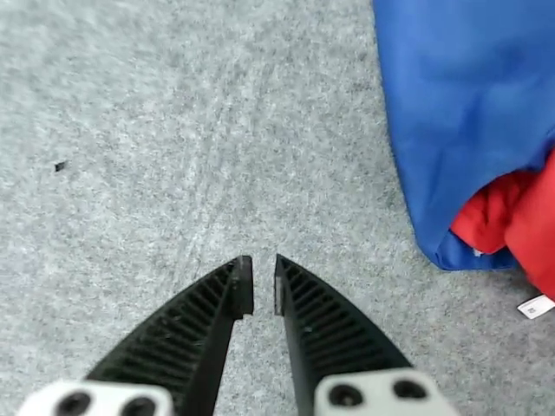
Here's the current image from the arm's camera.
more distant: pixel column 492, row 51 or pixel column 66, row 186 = pixel column 66, row 186
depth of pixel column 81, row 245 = 21 centimeters
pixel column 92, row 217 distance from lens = 20 centimeters
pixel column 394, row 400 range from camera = 7 centimeters
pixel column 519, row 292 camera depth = 21 centimeters
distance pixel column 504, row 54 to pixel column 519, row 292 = 13 centimeters
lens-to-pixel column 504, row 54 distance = 17 centimeters
